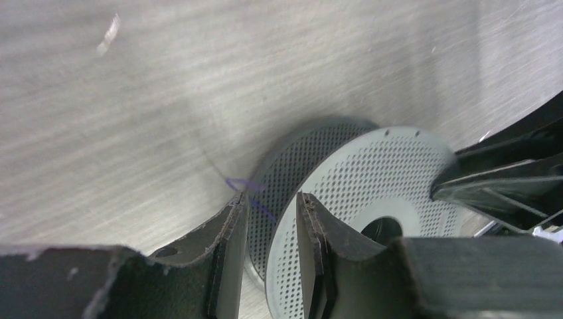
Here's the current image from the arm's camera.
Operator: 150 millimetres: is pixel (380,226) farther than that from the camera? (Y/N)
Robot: Y
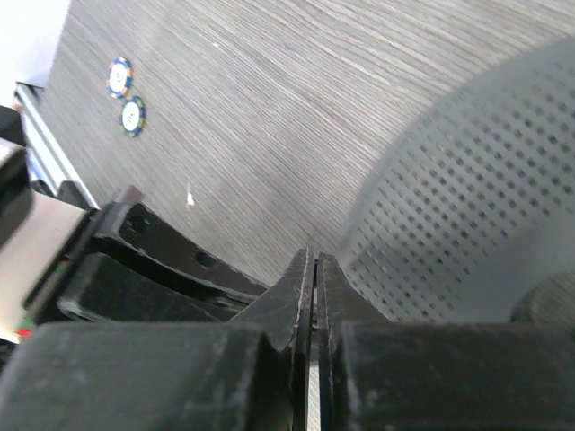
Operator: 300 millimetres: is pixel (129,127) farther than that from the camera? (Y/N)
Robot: Y
